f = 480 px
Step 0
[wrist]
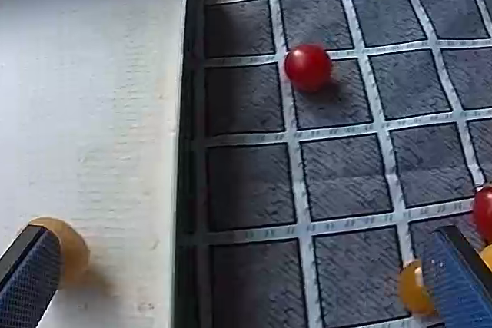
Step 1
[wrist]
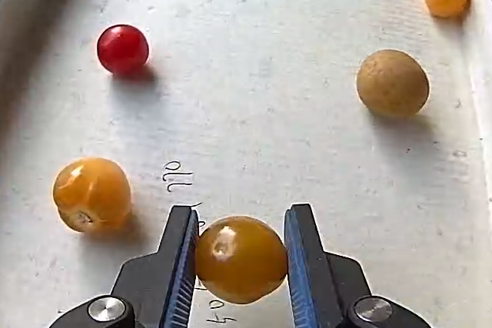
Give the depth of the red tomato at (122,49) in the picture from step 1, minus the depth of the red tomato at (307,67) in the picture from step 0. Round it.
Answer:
-3 cm
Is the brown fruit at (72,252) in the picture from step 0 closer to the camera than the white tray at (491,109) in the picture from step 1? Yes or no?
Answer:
yes
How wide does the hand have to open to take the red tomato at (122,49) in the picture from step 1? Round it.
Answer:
~2 cm
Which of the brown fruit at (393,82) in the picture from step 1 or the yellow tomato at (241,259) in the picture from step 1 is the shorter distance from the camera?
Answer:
the yellow tomato
